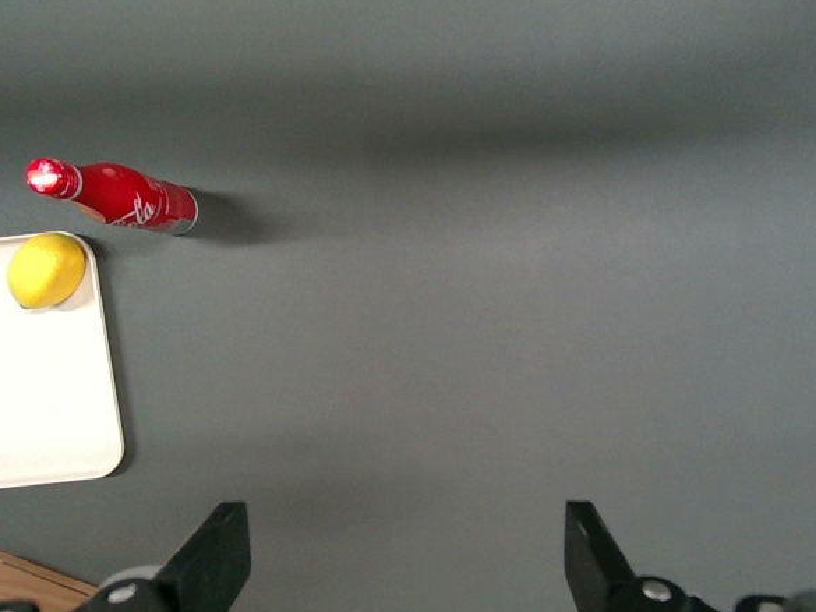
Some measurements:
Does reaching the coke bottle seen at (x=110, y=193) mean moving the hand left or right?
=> To grasp the coke bottle seen at (x=110, y=193), the jaws have to slide left.
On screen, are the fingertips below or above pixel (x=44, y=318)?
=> The fingertips appear below pixel (x=44, y=318) in the photo.
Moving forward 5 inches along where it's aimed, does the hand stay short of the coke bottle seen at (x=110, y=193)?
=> Yes.
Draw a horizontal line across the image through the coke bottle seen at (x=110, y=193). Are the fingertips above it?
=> No.
